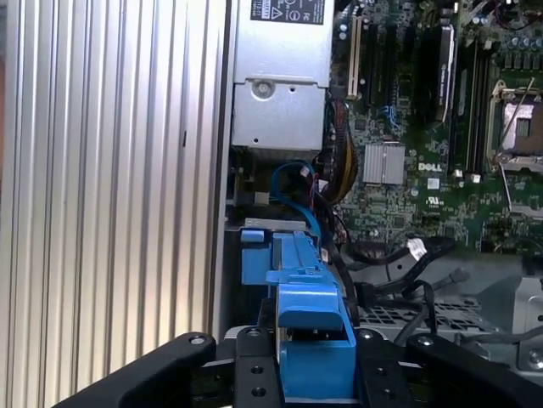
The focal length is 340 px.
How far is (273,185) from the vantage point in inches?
12.11

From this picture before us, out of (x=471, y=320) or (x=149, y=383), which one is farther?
(x=471, y=320)

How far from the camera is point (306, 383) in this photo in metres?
0.10

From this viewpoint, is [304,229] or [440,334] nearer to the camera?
[304,229]

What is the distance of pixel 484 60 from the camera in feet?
1.17

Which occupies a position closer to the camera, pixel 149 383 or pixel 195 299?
pixel 149 383

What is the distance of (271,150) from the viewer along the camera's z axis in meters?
0.24

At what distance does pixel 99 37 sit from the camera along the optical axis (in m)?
0.39

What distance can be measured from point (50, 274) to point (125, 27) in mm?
309

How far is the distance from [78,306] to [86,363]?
0.07 metres

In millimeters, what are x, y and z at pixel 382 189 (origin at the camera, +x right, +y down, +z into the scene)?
(123, -20, 373)

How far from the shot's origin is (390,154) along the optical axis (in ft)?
1.20

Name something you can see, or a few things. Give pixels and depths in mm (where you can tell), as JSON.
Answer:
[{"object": "blue carrier", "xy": [310, 344], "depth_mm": 102}, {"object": "thin blue cable", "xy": [302, 210]}]

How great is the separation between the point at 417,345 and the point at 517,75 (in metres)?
0.39

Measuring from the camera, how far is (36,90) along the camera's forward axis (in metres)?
0.40

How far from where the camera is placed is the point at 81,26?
391mm

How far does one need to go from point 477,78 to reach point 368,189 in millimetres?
163

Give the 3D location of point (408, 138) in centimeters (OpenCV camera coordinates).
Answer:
(15.1, -7.7, 37.0)
